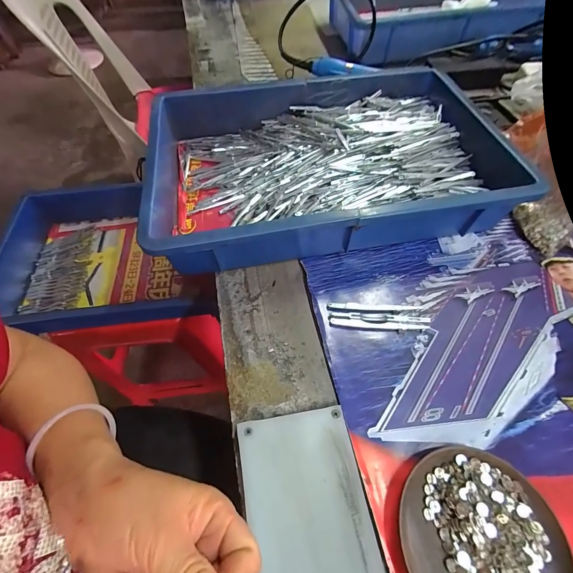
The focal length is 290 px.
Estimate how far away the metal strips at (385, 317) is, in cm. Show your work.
Opposite edges: (328, 315), (431, 320)
Physical size ≈ 11.0 cm
Size in pixels = √((431 − 328)² + (320 − 315)²) = 103 px
Distance from the camera = focal length × physical size ÷ size in pixels = 290 × 11.0 ÷ 103 = 31.0 cm
